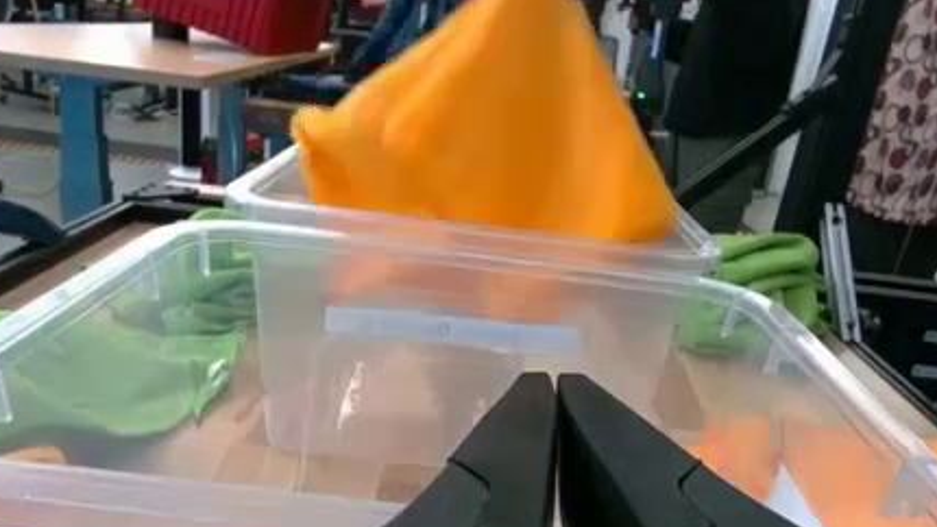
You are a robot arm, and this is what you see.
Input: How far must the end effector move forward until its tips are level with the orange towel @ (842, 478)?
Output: About 82mm
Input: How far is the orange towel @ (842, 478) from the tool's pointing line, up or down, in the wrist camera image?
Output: Down by 70mm
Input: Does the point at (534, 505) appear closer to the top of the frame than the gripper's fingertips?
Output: No
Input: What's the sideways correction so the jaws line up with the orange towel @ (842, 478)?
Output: Right by 93mm
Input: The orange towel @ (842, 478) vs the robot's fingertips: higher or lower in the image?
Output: Lower
